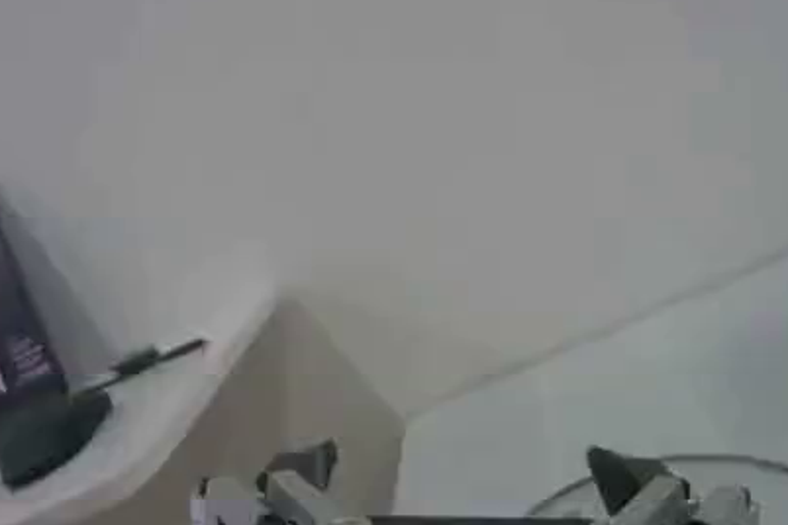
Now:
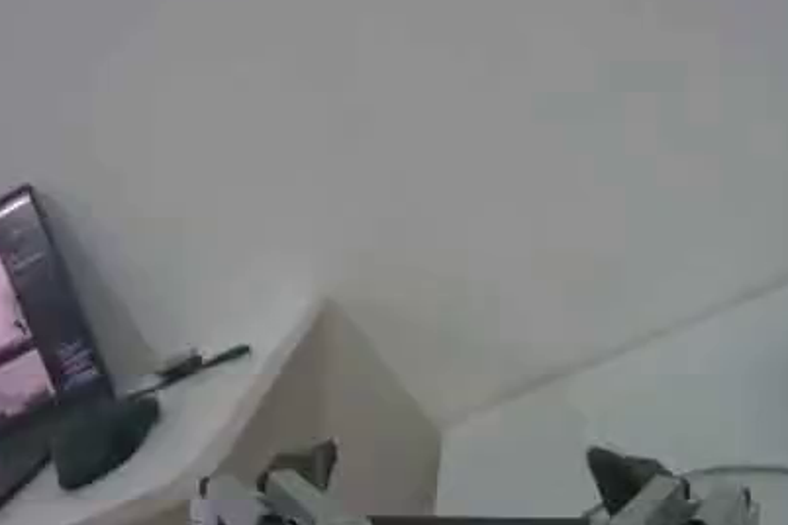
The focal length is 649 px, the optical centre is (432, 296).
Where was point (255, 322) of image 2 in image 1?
[210, 316]
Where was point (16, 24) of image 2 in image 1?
out of view
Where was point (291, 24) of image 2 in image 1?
[246, 12]
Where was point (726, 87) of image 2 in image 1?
[682, 80]
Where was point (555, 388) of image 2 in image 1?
[517, 380]
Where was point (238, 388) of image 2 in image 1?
[191, 383]
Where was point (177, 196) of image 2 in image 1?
[131, 188]
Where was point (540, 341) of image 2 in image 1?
[501, 334]
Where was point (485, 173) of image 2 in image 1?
[444, 165]
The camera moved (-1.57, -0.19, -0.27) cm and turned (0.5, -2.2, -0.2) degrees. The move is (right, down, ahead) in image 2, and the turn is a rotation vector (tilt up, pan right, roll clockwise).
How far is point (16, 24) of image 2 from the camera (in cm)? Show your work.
Match in image 1: out of view, so can't triangulate
Depth: about 63.5 cm
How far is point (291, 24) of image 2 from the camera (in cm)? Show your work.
Match in image 1: (246, 12)
Lens distortion: small
Without the rotation = (246, 12) rotated by (-0.5, 2.2, 0.2) degrees = (274, 21)
Parallax in x = 274 - 291 = -17 px
Pixels from centre = 274 - 432 = -158 px
Depth = (focal length * move right - pixels from centre * move ahead) / parallax = (649 * (-1.57) - (-158) * (-0.27)) / (-17) = (-1018.93 - 42.66) / (-17) = -1061.59 / (-17) = 62.4 cm
